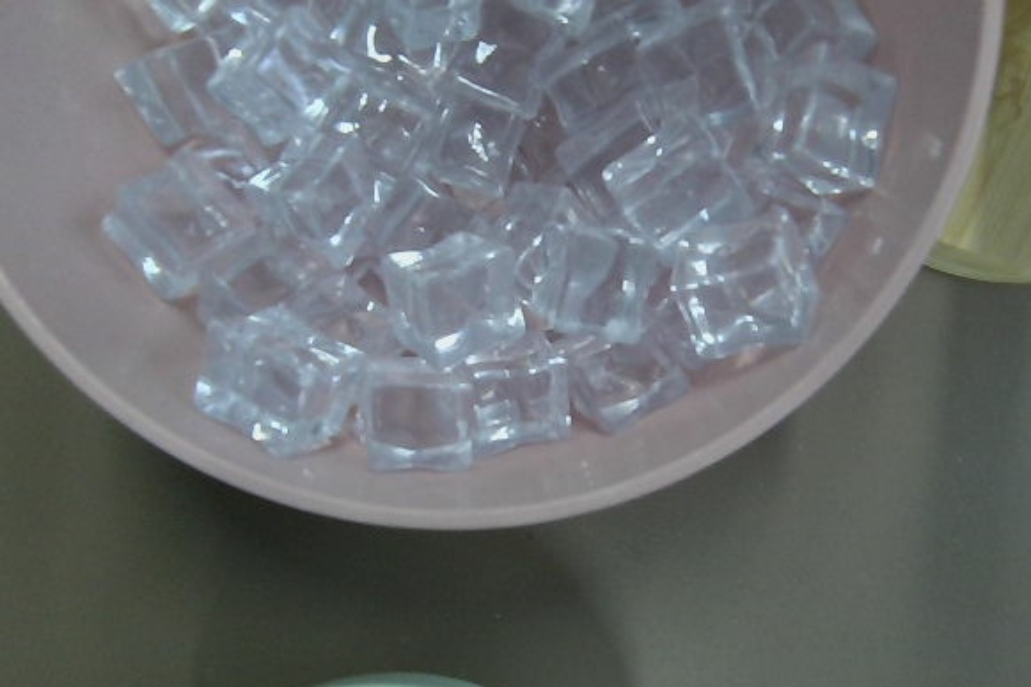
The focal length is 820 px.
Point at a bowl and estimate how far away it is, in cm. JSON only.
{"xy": [77, 141], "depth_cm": 17.7}
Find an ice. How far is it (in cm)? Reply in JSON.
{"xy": [451, 292], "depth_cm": 18.3}
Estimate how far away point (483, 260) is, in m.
0.184
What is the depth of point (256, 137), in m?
0.192
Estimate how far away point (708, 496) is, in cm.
25.0
